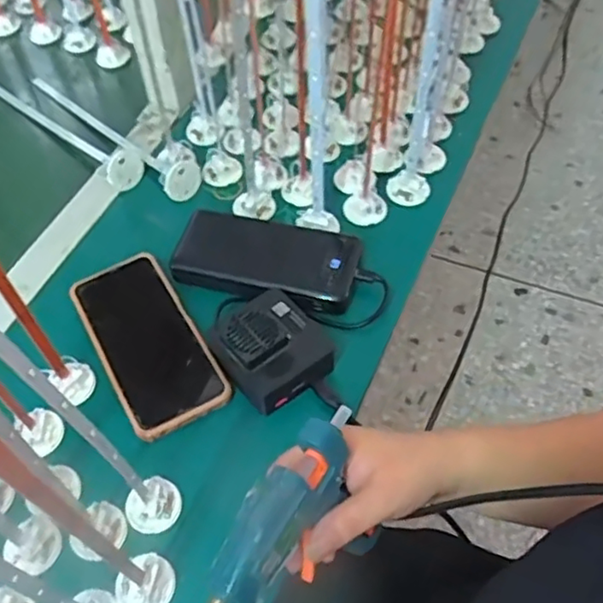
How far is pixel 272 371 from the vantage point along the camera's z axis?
458 millimetres

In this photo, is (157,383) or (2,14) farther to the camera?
(2,14)

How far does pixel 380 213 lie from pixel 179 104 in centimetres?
25.2

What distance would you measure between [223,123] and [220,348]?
27.6 cm

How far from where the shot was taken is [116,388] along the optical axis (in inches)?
18.93

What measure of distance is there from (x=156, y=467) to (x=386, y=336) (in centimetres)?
21.7

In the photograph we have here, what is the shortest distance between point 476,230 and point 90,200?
3.690ft

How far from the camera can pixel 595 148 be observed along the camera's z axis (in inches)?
65.53

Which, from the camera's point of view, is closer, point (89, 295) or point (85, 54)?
point (89, 295)

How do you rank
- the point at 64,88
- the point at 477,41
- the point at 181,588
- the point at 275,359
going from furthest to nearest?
the point at 64,88, the point at 477,41, the point at 275,359, the point at 181,588

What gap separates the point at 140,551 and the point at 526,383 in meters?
1.051

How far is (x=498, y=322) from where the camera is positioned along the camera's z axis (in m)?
1.377

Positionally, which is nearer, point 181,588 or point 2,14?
point 181,588

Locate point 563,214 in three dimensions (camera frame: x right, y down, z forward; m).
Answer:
(0.626, -0.205, 1.556)

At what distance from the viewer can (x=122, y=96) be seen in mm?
770

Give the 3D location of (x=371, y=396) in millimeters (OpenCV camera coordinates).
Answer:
(140, 194, 1266)

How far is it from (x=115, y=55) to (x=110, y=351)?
41.1cm

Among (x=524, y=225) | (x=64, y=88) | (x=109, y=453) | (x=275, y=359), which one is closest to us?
(x=109, y=453)

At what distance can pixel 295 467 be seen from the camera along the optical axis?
367 mm

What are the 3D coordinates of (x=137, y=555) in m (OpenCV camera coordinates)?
(-0.110, 0.170, 0.402)

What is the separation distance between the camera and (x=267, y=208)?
592 millimetres

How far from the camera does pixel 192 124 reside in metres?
0.650

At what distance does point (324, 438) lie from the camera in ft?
1.169
